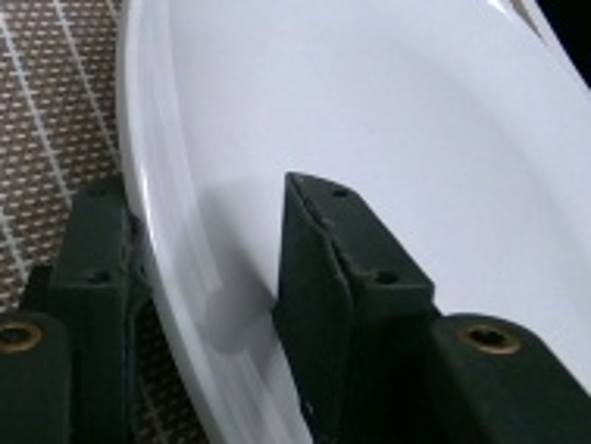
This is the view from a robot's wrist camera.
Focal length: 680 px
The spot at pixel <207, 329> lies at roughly 9.2 cm from the camera.
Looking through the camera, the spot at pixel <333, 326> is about 8.1 cm away.
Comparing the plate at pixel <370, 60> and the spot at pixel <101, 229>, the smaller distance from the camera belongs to the spot at pixel <101, 229>.
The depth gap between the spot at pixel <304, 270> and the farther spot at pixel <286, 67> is 6.9 cm.
